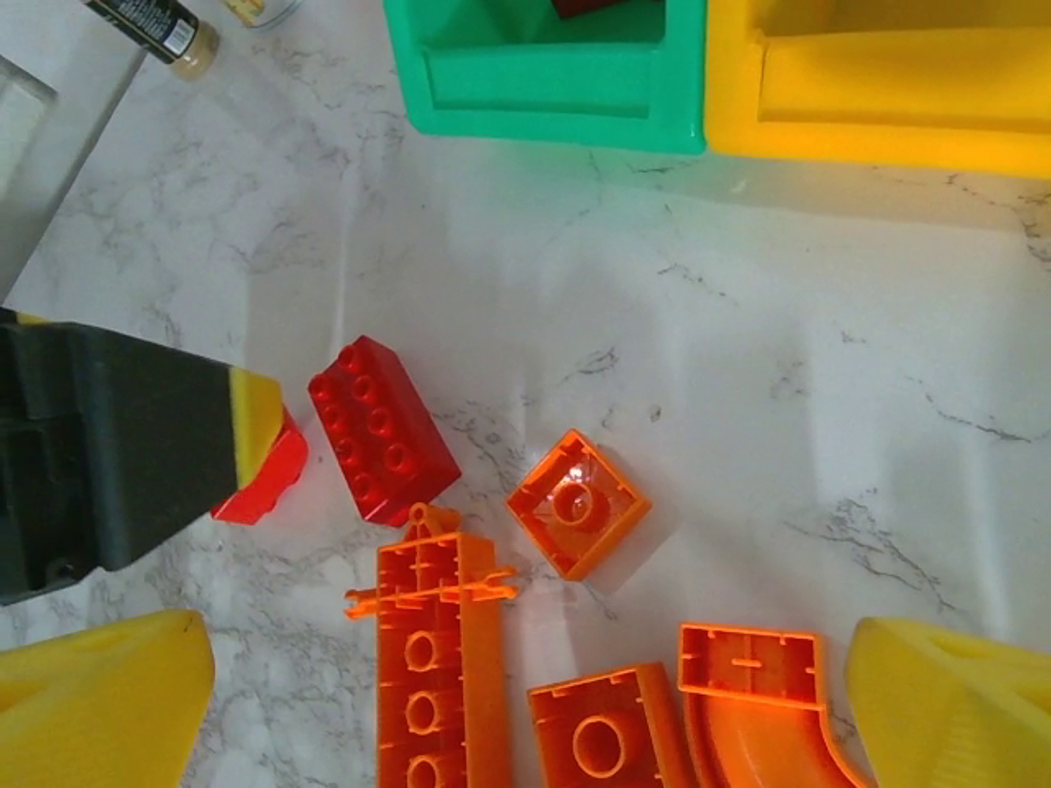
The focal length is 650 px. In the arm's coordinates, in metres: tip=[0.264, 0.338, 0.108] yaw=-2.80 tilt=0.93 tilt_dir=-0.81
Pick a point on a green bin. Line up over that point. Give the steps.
Green bin: at (542, 115)
Where the gripper would land: (682, 656)
Gap right in the picture ≈ -0.023 m
Gap up in the picture ≈ 0.161 m
Picture right, in the arm's axes = (cos(yaw), sin(yaw)) = (cos(-2.80), sin(-2.80)) = (-0.942, -0.335)
Picture up, in the arm's axes = (-sin(yaw), cos(yaw)) = (0.335, -0.942)
Move = gap right × picture right + gap up × picture up = -0.023 × (-0.942, -0.335) + 0.161 × (0.335, -0.942) = (0.076, -0.144) m
New position = tip + move = (0.264, 0.338) + (0.076, -0.144) = (0.340, 0.194) m
Length of the move = √(0.076² + (-0.144)²) = 0.163 m
Lined up before the move (within 0.02 m)? 0.163 ≥ 0.02, so no
